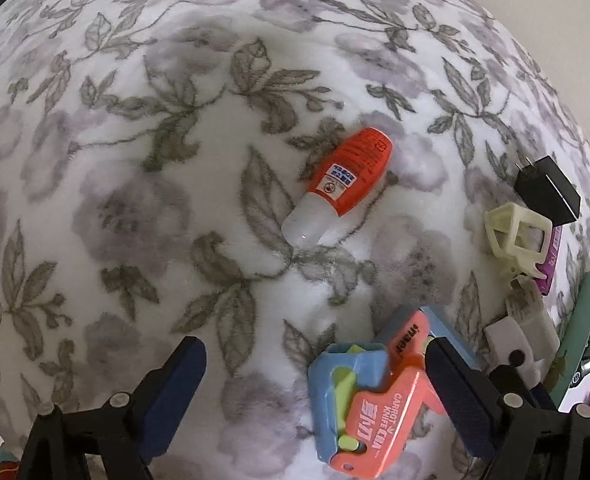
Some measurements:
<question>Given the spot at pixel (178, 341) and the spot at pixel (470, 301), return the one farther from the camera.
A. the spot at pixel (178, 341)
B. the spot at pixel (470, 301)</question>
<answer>B. the spot at pixel (470, 301)</answer>
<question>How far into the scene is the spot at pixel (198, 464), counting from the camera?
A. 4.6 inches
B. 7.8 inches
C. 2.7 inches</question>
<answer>A. 4.6 inches</answer>
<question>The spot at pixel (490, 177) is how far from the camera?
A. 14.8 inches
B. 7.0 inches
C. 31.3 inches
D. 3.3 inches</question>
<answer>B. 7.0 inches</answer>
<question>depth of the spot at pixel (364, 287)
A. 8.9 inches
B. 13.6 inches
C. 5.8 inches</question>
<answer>C. 5.8 inches</answer>
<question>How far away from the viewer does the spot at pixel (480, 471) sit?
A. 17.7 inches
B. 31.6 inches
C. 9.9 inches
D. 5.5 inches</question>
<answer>D. 5.5 inches</answer>
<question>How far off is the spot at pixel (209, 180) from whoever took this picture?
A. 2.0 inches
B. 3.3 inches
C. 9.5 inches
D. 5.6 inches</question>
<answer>D. 5.6 inches</answer>
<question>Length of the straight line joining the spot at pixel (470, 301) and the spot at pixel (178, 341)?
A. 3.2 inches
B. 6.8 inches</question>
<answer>B. 6.8 inches</answer>
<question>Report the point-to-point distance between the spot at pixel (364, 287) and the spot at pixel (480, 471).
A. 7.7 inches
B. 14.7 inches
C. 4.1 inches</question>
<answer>A. 7.7 inches</answer>
